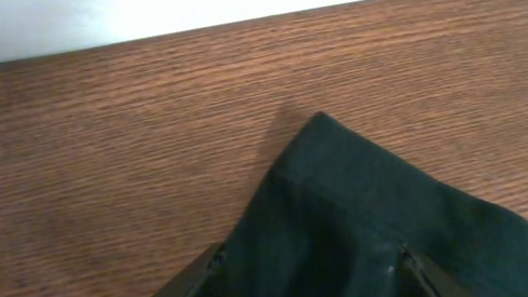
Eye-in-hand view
lateral correction for the dark cloth near [347, 202] (inches; use signs: + is right) = 0.5
tool tip to the dark cloth near [347, 202] along axis (inches) = 1.1
